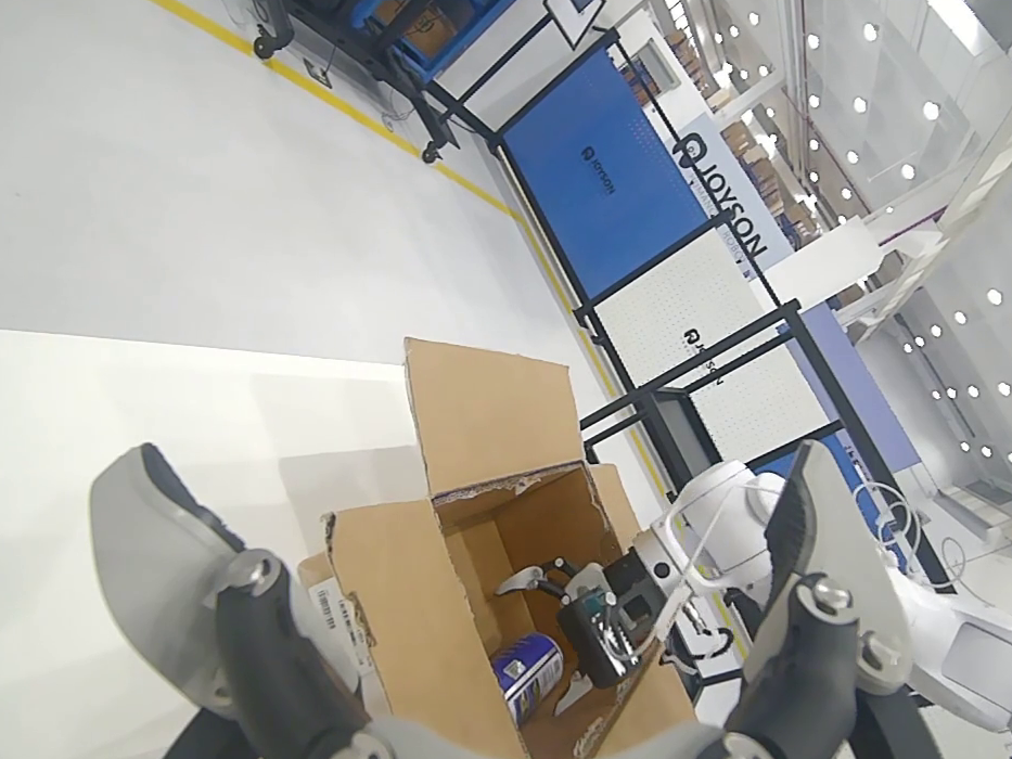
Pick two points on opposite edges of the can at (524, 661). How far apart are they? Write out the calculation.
Real size: about 6.0 cm
Opposite edges: (515, 641), (542, 696)
Size in pixels = sqrt((542 - 515)^2 + (696 - 641)^2) = 61 px
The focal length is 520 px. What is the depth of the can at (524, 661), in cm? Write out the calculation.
Distance = focal length * real size / size in pixels = 520 * 6.0 / 61 = 51.1 cm
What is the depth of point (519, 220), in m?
3.535
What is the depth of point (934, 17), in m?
3.474
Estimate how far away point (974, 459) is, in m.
5.358
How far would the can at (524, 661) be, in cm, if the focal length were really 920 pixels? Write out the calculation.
Distance = focal length * real size / size in pixels = 920 * 6.0 / 61 = 90.5 cm
